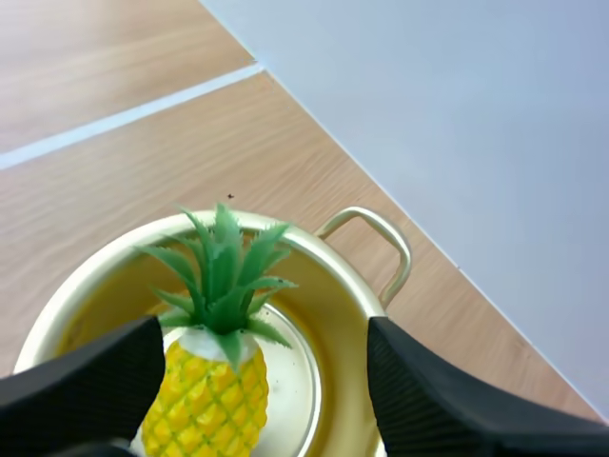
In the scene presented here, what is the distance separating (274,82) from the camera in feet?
1.181

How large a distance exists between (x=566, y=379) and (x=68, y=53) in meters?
0.485

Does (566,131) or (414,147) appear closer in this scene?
(566,131)

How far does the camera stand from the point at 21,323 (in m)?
0.208

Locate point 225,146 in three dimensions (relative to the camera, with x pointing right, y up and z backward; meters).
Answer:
(-0.068, 0.072, -0.307)

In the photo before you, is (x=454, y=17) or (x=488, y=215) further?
(x=488, y=215)

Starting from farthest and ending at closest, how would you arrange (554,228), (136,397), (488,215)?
(488,215) → (554,228) → (136,397)

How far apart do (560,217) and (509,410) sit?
0.677 feet

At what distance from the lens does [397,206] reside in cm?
32.6

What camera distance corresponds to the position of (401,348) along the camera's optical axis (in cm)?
8.9

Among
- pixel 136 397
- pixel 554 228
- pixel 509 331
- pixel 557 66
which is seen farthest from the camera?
pixel 509 331

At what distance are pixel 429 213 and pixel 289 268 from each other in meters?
0.156

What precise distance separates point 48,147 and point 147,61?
0.120m

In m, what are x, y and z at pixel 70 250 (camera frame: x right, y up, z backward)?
(-0.151, -0.012, -0.234)

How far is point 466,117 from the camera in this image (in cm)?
23.4

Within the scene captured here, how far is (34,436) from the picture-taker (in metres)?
0.063

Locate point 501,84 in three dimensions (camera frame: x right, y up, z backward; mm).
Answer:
(111, 84, -208)

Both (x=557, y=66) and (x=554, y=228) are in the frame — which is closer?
(x=557, y=66)

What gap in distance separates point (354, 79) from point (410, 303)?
0.179 meters

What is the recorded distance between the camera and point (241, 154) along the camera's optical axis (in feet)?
1.010

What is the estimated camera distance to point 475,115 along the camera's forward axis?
0.229m

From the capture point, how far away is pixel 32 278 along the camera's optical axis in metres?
0.221

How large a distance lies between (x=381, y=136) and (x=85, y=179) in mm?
225
